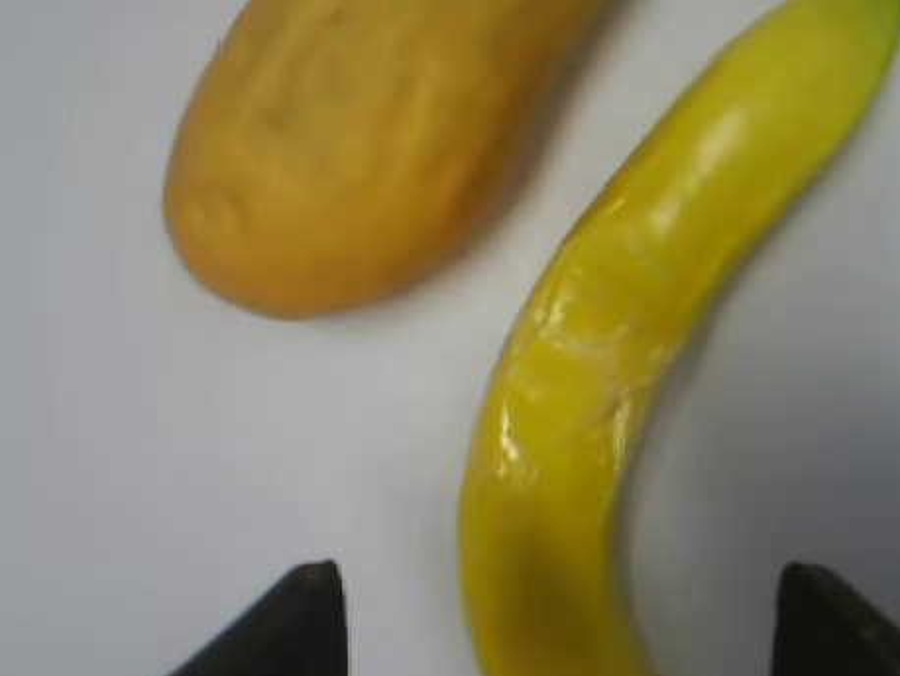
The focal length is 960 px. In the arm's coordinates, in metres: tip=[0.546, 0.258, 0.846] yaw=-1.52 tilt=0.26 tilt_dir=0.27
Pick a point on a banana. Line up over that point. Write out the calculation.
Banana: at (594, 407)
Where the gripper would land: (572, 515)
Error right in the picture ≈ 0.004 m
Error up in the picture ≈ 0.021 m
Picture right, in the arm's axes = (cos(yaw), sin(yaw)) = (cos(-1.52), sin(-1.52)) = (0.051, -0.999)
Picture up, in the arm's axes = (-sin(yaw), cos(yaw)) = (0.999, 0.051)
Move = error right · picture right + error up · picture up = 0.004 · (0.051, -0.999) + 0.021 · (0.999, 0.051) = (0.021, -0.003) m
New position = tip + move = (0.546, 0.258) + (0.021, -0.003) = (0.567, 0.255) m
Length of the move = √(0.021² + (-0.003)²) = 0.021 m
Lined up before the move (within 0.02 m)? 0.021 ≥ 0.02, so no
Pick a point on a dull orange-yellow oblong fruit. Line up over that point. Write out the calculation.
Dull orange-yellow oblong fruit: at (378, 112)
Where the gripper would land: (572, 515)
Error right in the picture ≈ -0.033 m
Error up in the picture ≈ 0.073 m
Picture right, in the arm's axes = (cos(yaw), sin(yaw)) = (cos(-1.52), sin(-1.52)) = (0.051, -0.999)
Picture up, in the arm's axes = (-sin(yaw), cos(yaw)) = (0.999, 0.051)
Move = error right · picture right + error up · picture up = -0.033 · (0.051, -0.999) + 0.073 · (0.999, 0.051) = (0.071, 0.037) m
New position = tip + move = (0.546, 0.258) + (0.071, 0.037) = (0.617, 0.295) m
Length of the move = √(0.071² + 0.037²) = 0.080 m
Lined up before the move (within 0.02 m)? 0.080 ≥ 0.02, so no
